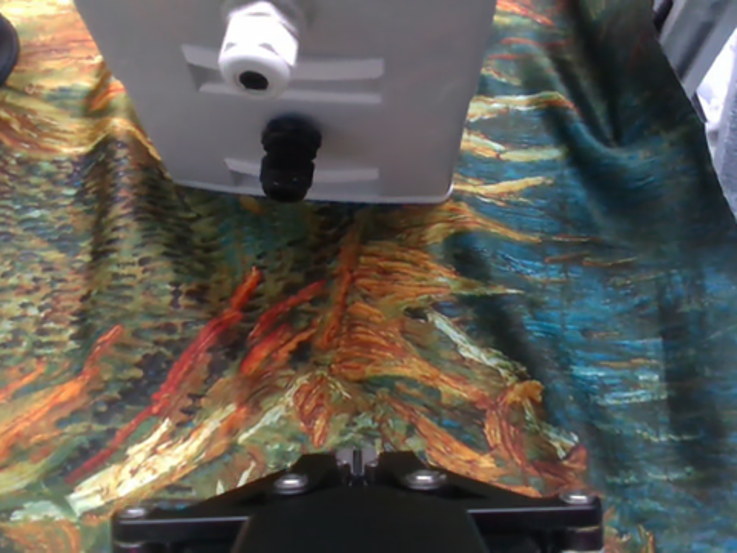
Tell me how far into the scene the white knob at (258, 45) sits, measured from the camera. (Unit: m)
around 0.242 m
the camera and the point at (705, 83) more than 0.85 m apart?
nope
Please tell me the depth of the black knob at (289, 154) as seen from the camera. (Unit: m)
around 0.327 m
